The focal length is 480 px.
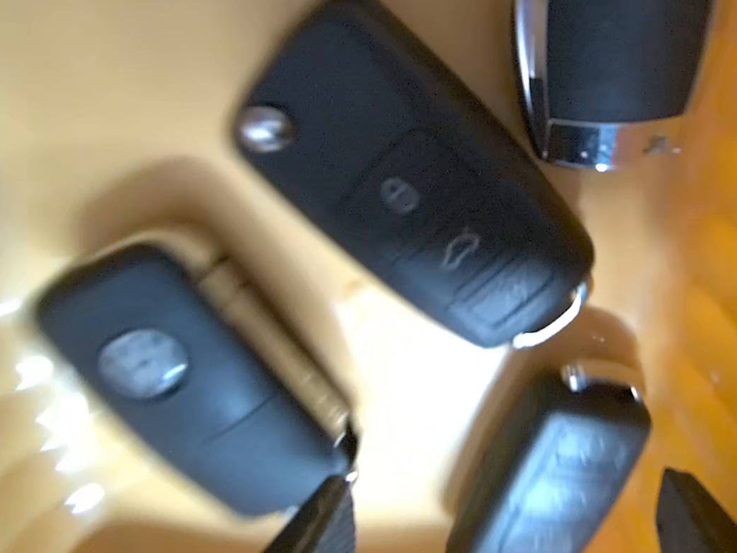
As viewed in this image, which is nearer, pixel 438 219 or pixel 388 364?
pixel 438 219

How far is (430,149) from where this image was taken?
0.258ft

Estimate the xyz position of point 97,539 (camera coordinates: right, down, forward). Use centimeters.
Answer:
(-6.4, 6.1, 15.1)

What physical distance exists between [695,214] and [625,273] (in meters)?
0.020

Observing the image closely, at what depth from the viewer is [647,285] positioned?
0.341ft

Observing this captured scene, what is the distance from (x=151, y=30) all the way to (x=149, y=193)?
0.029 meters

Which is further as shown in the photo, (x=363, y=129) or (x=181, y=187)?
(x=181, y=187)

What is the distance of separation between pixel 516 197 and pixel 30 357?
107 millimetres

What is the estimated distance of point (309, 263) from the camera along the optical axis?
0.359 feet

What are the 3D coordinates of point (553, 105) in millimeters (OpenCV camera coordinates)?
(32, -28, 77)

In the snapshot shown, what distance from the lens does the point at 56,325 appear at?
0.107 meters

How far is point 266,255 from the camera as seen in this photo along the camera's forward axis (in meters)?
0.110

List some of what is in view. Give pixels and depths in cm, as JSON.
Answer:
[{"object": "black car key", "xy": [546, 489], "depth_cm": 11.7}]

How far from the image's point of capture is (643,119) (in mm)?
75

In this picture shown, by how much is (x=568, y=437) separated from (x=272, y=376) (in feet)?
0.223

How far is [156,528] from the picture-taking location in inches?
5.91

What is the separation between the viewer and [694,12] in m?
0.066
